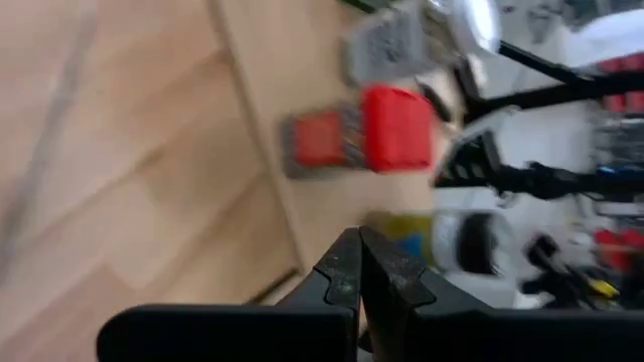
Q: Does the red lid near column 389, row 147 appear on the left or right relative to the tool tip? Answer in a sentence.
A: Measured against the claw, the red lid near column 389, row 147 lies right.
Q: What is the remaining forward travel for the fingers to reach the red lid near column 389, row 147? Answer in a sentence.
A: The forward distance from the fingertips along the gripper's axis to the red lid near column 389, row 147 is 21.4 cm.
